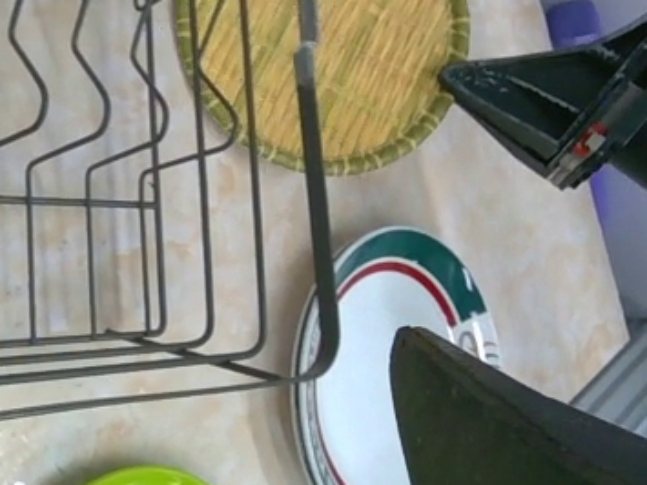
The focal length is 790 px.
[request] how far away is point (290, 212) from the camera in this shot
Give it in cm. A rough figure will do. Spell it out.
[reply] Forty-eight centimetres.
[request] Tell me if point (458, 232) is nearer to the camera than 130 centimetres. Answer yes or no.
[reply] Yes.
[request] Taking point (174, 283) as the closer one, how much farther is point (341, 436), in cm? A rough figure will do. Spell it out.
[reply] Seven centimetres.
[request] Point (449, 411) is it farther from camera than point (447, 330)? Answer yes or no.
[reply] No.
